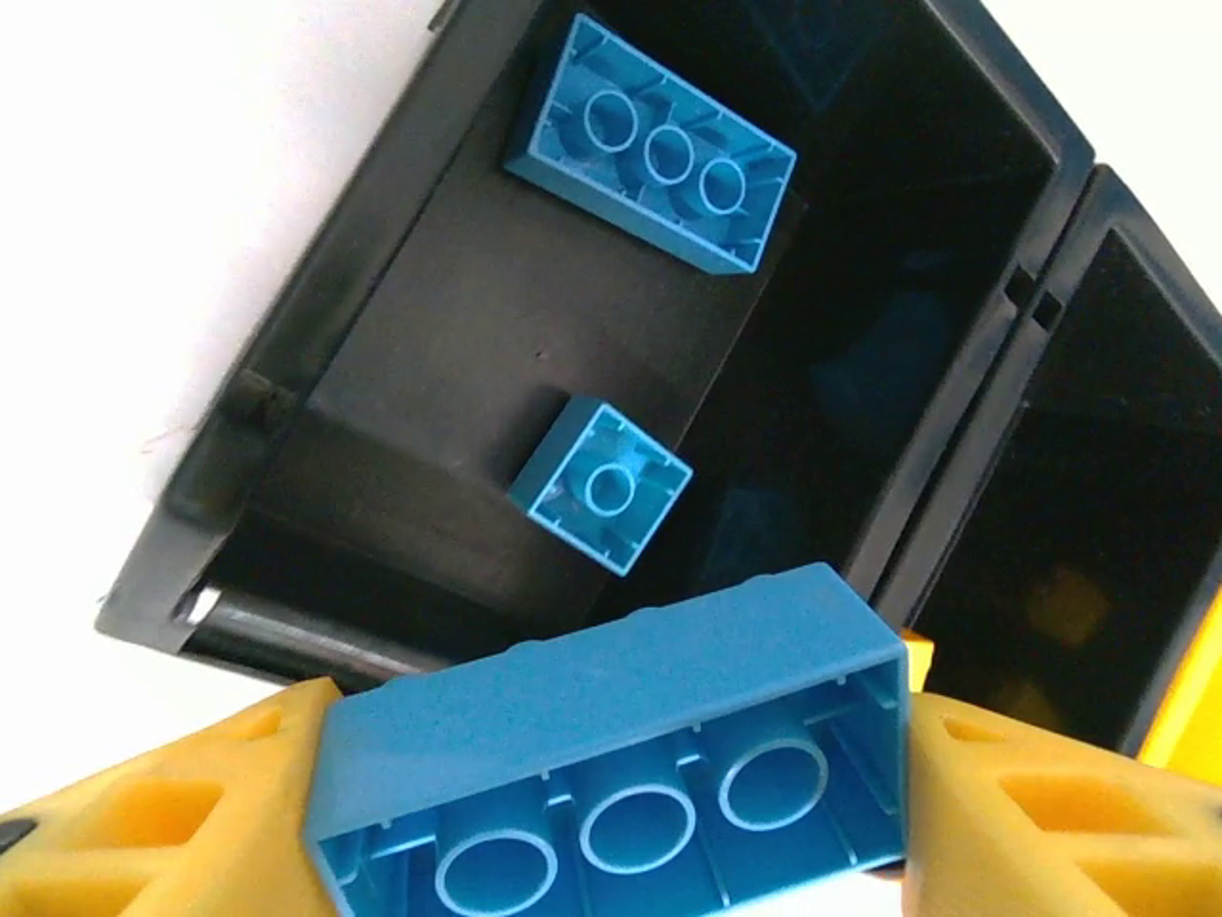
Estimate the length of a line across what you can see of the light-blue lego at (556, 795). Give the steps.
Actual size ~ 6.4 cm
Edge pixels: (317, 862), (906, 698)
Size in pixels = sqrt((906 - 317)**2 + (862 - 698)**2) = 611 px
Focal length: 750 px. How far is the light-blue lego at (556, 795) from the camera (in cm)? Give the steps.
Depth = focal length * actual size / size in pixels = 750 * 6.4 / 611 = 7.9 cm
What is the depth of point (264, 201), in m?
0.16
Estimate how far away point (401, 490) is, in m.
0.18
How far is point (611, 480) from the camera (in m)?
0.19
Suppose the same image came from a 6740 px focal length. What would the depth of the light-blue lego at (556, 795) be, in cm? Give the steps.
Depth = focal length * actual size / size in pixels = 6740 * 6.4 / 611 = 70.6 cm
